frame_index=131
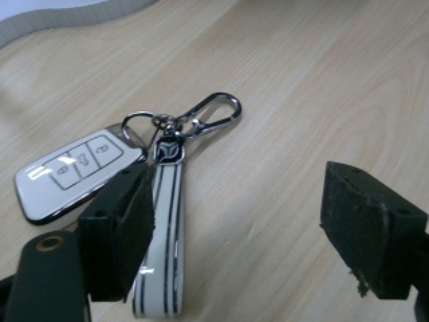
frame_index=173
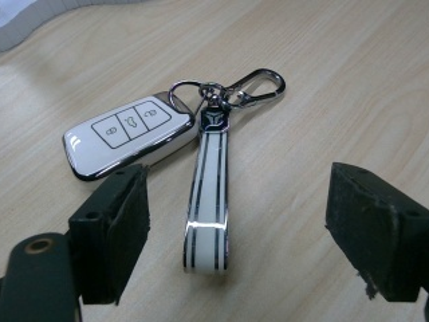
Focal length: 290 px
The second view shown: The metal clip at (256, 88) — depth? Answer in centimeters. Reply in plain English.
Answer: It's 17.5 cm away.
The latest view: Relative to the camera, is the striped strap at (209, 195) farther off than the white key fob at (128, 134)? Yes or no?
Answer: No.
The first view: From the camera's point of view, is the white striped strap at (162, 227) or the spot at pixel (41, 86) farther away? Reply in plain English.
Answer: The farther one is the spot at pixel (41, 86).
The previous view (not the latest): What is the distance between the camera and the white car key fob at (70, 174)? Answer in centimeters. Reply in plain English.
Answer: Maybe 14.1 cm.
